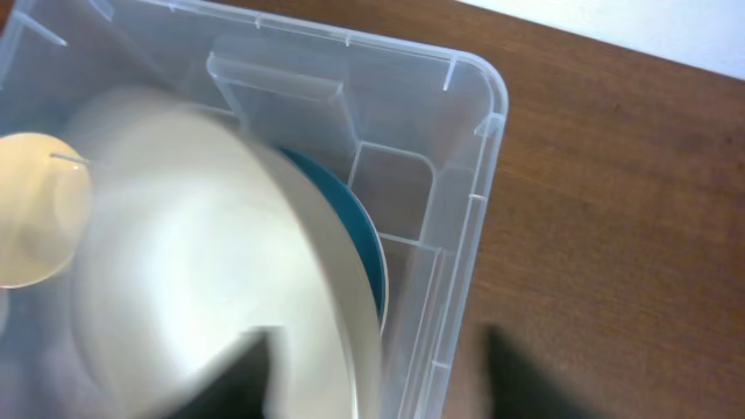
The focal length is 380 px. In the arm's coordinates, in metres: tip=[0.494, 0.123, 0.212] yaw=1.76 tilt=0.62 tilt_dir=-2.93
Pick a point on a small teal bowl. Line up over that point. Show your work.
Small teal bowl: at (376, 263)
Going straight down, the gripper lands at: (374, 300)
Gap right in the image ≈ 0.001 m
Gap up in the image ≈ 0.028 m
Image right, in the arm's axes = (cos(yaw), sin(yaw)) = (cos(1.76), sin(1.76)) = (-0.188, 0.982)
Image up, in the arm's axes = (-sin(yaw), cos(yaw)) = (-0.982, -0.188)
Move = gap right × image right + gap up × image up = 0.001 × (-0.188, 0.982) + 0.028 × (-0.982, -0.188) = (-0.028, -0.004) m
New position = tip + move = (0.494, 0.123) + (-0.028, -0.004) = (0.466, 0.119) m
Distance to move = √((-0.028)² + (-0.004)²) = 0.028 m
Lined up before moving (within 0.02 m)? 0.028 ≥ 0.02, so no
